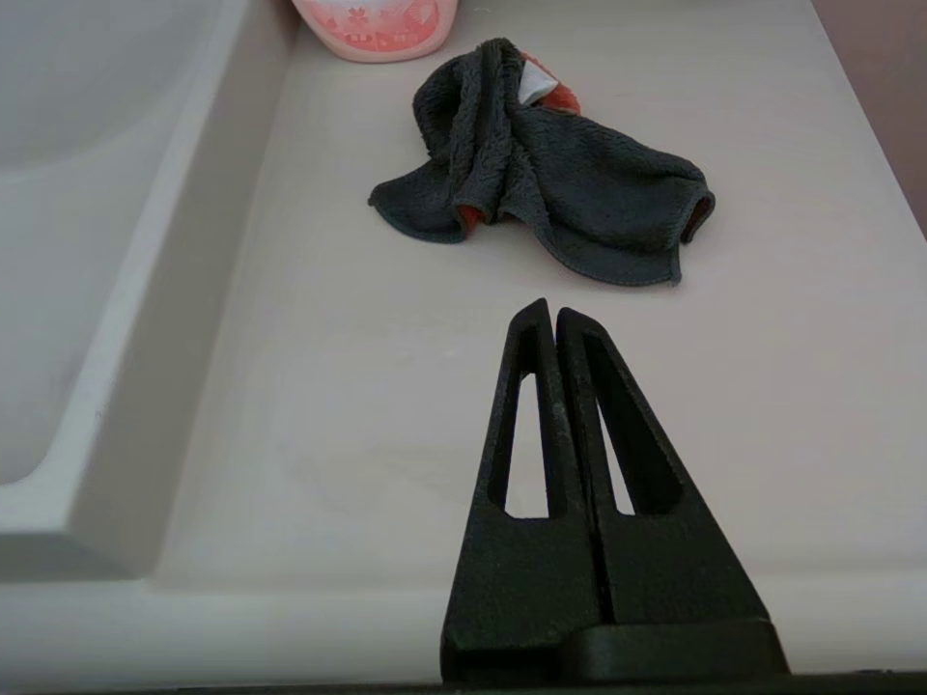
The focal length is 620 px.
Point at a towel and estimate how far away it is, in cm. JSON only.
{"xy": [612, 199], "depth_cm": 32.7}
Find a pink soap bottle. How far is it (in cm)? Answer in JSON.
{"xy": [372, 30], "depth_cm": 36.5}
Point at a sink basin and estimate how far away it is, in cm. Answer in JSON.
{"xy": [84, 107], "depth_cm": 40.1}
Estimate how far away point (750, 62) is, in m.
0.413
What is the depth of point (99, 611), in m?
0.243
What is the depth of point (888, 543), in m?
0.254
